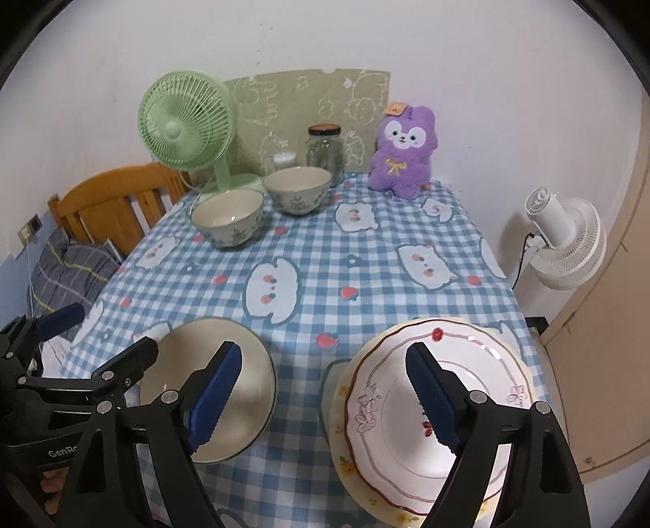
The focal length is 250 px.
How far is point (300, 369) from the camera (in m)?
0.249
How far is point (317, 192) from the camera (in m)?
0.402
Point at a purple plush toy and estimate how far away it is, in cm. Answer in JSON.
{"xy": [407, 140], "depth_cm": 44.1}
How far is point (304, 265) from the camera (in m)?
0.363
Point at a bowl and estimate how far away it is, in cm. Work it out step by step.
Location: (305, 193)
Edge pixels: (267, 191), (328, 191)
Apparent size = 328 - 267 = 61 px
Actual size: about 10.4 cm
Distance from the camera = focal length * actual size / apparent size = 250 * 10.4 / 61 = 42.6 cm
